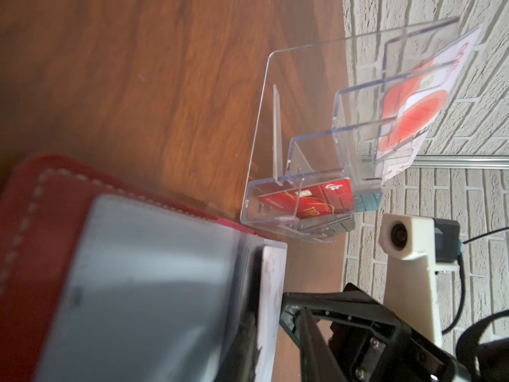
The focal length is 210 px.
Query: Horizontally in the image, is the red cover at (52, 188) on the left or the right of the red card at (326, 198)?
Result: Left
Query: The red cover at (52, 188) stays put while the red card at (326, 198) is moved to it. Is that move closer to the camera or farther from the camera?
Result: Closer
